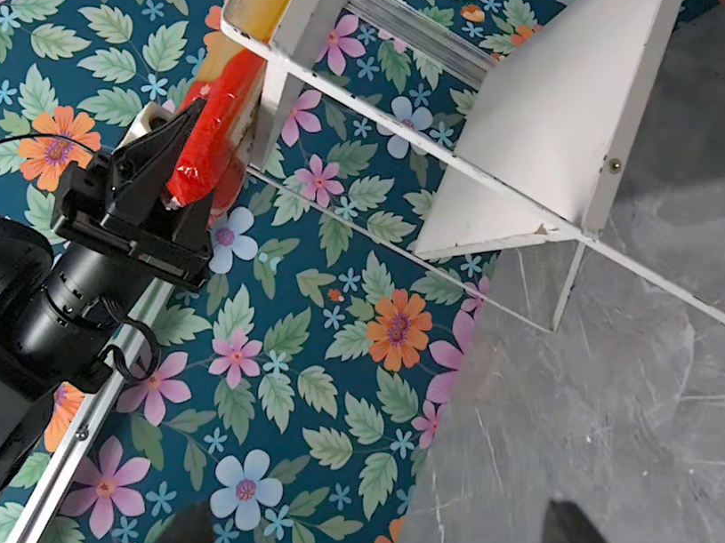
Of the spot at (310, 225) and the spot at (31, 248), the camera is closer to the spot at (31, 248).
The spot at (216, 88) appears at a camera distance of 0.367 m.
The image puts the spot at (320, 131) at a depth of 0.848 m.
Of the spot at (595, 244) and the spot at (398, 78), the more remote from the camera is the spot at (398, 78).
